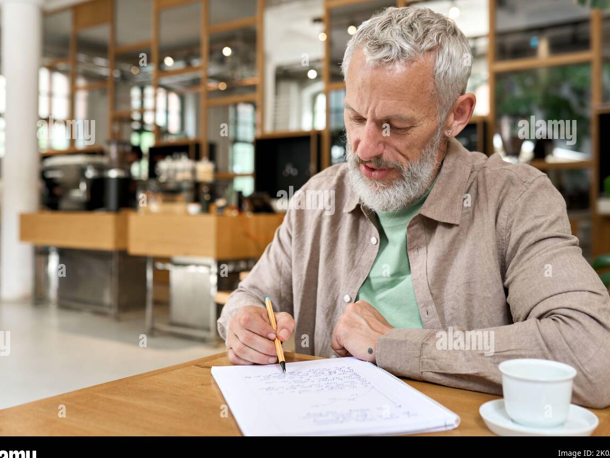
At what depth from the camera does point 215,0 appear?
794cm

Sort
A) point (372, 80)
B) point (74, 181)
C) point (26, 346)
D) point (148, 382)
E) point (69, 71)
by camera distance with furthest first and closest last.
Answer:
point (69, 71) → point (74, 181) → point (26, 346) → point (372, 80) → point (148, 382)

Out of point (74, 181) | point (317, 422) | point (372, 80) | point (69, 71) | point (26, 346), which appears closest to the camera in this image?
point (317, 422)

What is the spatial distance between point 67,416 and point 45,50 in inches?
452

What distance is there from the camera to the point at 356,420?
787 mm

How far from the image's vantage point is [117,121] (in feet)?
30.3

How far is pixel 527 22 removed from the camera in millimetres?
5543

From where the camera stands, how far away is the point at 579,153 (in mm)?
5275

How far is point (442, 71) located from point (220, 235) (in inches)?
130

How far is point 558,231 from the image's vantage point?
1190mm

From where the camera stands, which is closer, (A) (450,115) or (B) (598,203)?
(A) (450,115)

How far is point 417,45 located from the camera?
1.27 m

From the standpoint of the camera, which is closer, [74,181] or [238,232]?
[238,232]

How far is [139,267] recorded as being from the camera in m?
5.91

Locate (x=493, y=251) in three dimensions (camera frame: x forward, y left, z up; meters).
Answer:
(1.28, -0.40, -0.05)

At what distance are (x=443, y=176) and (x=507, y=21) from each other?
4.88 meters

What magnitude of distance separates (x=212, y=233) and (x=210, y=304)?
605mm

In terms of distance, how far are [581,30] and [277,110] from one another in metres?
3.42

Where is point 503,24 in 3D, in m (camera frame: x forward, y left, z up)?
(5.66, -1.86, 1.91)

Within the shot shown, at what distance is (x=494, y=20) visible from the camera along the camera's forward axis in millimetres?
5683

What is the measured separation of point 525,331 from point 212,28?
24.9ft

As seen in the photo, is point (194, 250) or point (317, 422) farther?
point (194, 250)

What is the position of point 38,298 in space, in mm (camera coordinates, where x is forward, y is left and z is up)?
(6609, 2907, -761)
